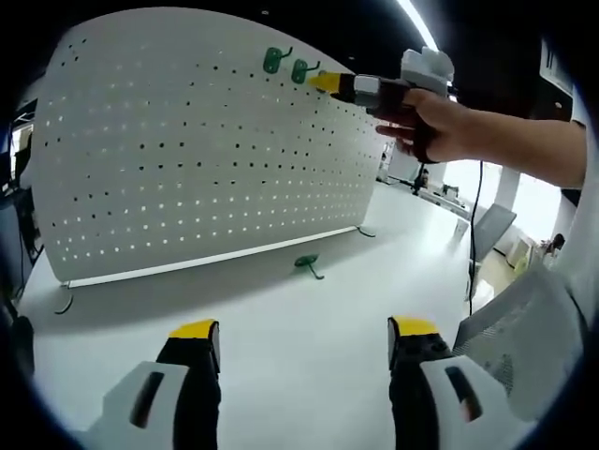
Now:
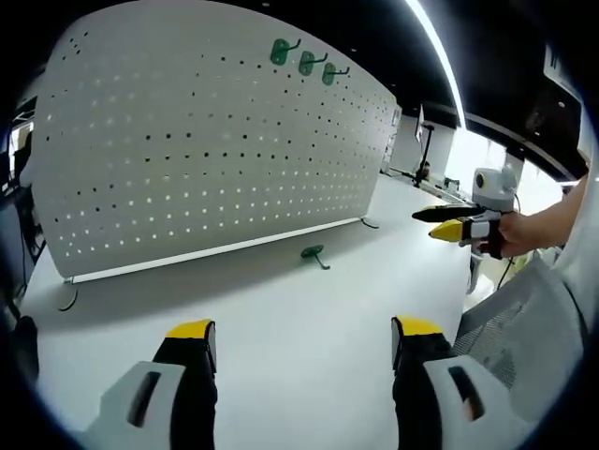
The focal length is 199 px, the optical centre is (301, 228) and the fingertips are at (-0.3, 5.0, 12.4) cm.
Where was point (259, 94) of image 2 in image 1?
[252, 102]
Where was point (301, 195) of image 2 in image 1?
[296, 204]
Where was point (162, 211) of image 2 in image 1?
[156, 219]
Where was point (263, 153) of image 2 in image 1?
[256, 162]
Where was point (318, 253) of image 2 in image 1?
[312, 263]
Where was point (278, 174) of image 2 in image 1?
[271, 183]
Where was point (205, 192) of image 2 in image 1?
[198, 201]
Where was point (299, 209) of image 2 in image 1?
[294, 218]
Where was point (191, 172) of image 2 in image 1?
[184, 181]
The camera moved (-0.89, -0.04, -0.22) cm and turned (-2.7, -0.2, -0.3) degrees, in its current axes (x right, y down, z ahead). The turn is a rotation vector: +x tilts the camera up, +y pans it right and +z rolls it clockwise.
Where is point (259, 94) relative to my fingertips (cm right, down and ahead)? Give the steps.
Match in image 1: (252, 102)
Lens distortion: too large to triangulate
Depth by eye ≈ 21.7 cm
Right of the camera ≈ -5.6 cm
Down from the camera ≈ -18.0 cm
From the fingertips = (right, down, depth) − fingertips = (-5.6, -18.0, 21.7) − (-0.3, 5.0, 12.4) = (-5.3, -23.0, 9.3) cm
Would closing now pinch that exact spot? no
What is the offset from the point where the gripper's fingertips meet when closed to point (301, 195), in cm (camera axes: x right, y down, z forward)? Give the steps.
Match in image 1: (296, 204)
Lens distortion: small
Corrected for the turn = (296, 204) rotated by (2.7, 0.2, 0.3) degrees = (297, 194)
Shift in x = 297 − 301 = -4 px, too small to triangulate
Depth by eye ≈ 36.2 cm
Right of the camera ≈ 0.0 cm
Down from the camera ≈ -6.2 cm
From the fingertips = (right, down, depth) − fingertips = (0.0, -6.2, 36.2) − (-0.3, 5.0, 12.4) = (0.3, -11.2, 23.8) cm
Would closing now pinch that exact spot? no
